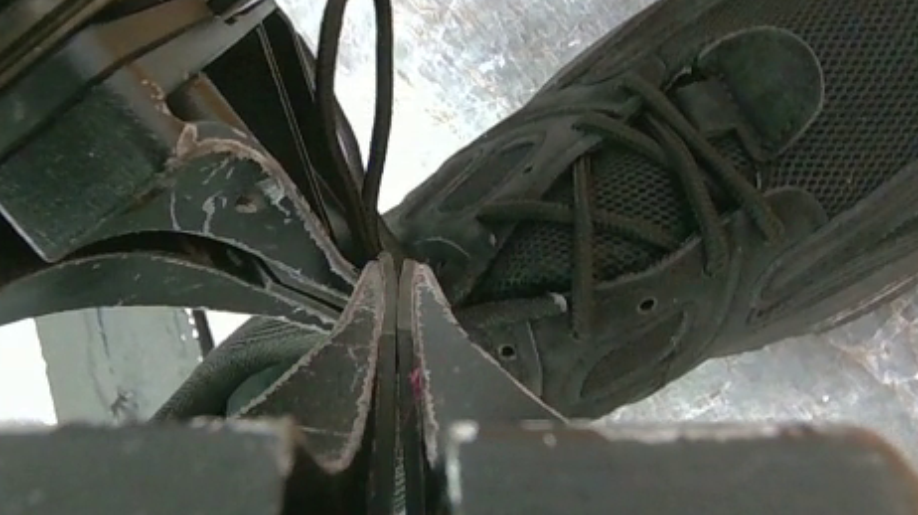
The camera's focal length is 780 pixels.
how far left-right is the tongue @ (754, 88) relative to the hand
(Unit: meters) Roughly is fine. Just the number. Positive means right. -> 0.08
Looking at the image, is the shoe @ (793, 138) situated on the gripper's left or right? -> right
What is the depth gap between the gripper fingertips and the tongue @ (754, 88), along the approach direction only in meters? Roughly is fine. Just the number. -> 0.04
How far should I advance the hand so its fingertips are level with the shoe @ (793, 138) in meters? Roughly is fine. Just the number. -> 0.03
